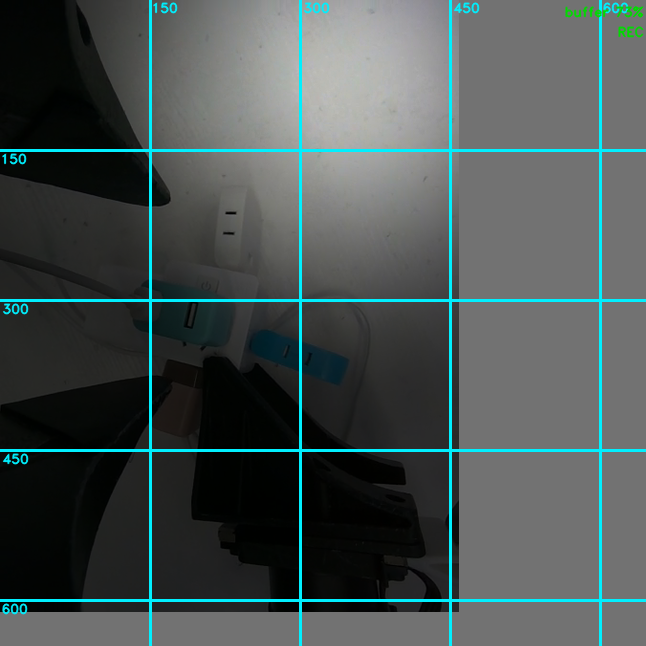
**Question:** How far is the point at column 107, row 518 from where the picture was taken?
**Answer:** 30.1 centimeters

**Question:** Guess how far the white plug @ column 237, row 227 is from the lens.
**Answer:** 22.0 centimeters

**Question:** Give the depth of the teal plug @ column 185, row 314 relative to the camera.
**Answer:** 16.9 centimeters

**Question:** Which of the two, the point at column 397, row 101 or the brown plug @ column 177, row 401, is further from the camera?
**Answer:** The point at column 397, row 101

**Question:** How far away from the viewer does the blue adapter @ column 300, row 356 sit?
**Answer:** 20.3 centimeters

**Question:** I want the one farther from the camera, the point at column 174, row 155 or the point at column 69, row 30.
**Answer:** The point at column 174, row 155

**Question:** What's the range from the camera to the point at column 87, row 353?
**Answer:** 28.9 centimeters

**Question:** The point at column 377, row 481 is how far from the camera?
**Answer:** 22.4 centimeters

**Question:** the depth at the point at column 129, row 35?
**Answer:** 27.2 centimeters

